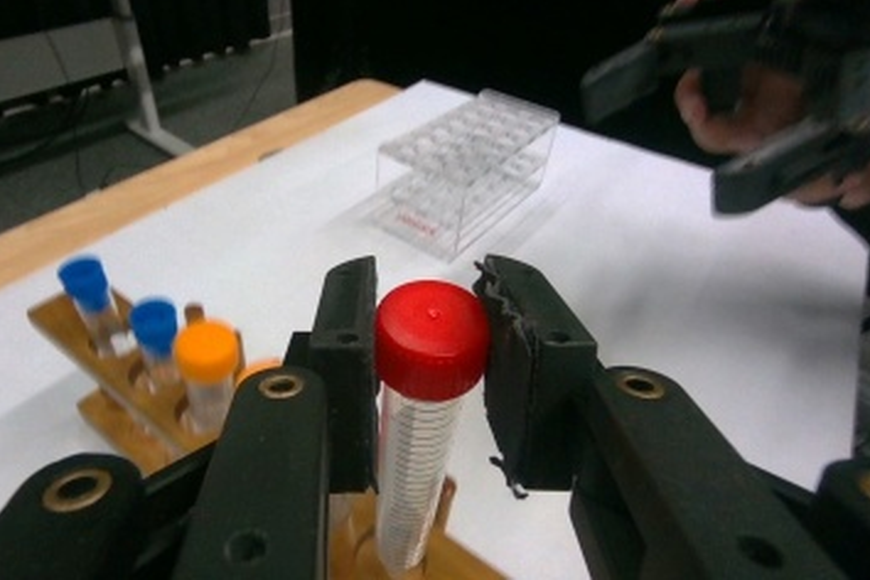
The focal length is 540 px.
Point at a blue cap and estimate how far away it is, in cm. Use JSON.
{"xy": [84, 278], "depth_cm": 20.9}
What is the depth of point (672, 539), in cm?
5.0
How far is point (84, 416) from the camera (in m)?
0.286
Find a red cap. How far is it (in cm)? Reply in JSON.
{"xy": [431, 318], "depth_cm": 9.0}
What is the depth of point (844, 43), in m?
0.209
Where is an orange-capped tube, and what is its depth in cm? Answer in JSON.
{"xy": [207, 350], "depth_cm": 17.9}
